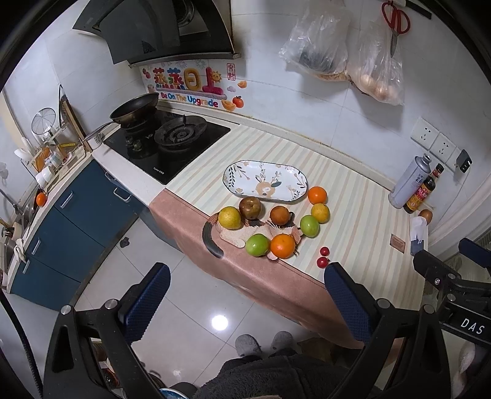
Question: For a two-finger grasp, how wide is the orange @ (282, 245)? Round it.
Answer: Around 0.07 metres

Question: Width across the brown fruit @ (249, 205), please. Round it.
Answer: Around 0.06 metres

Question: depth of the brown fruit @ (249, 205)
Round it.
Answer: Around 0.52 metres

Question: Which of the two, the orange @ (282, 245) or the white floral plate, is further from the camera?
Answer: The white floral plate

